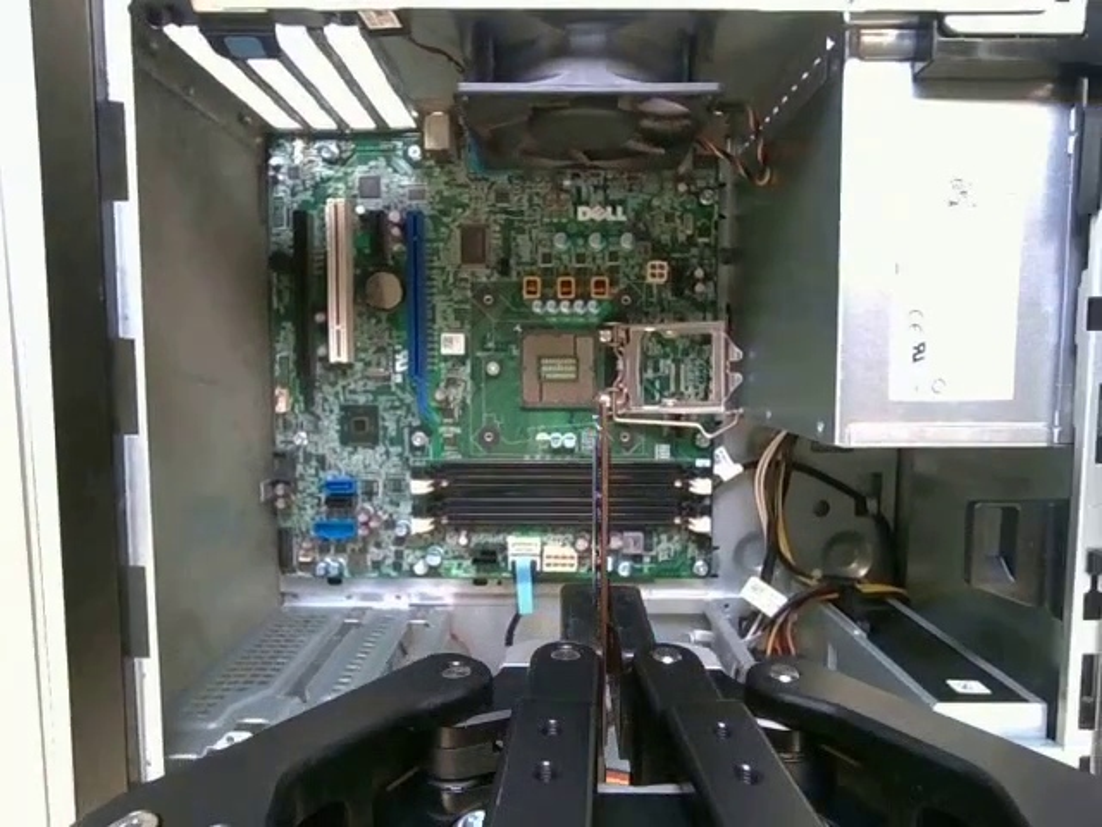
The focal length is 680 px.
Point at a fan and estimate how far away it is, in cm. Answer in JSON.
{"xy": [579, 93], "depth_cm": 22.8}
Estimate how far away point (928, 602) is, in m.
0.342
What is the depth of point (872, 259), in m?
0.229
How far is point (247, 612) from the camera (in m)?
0.351
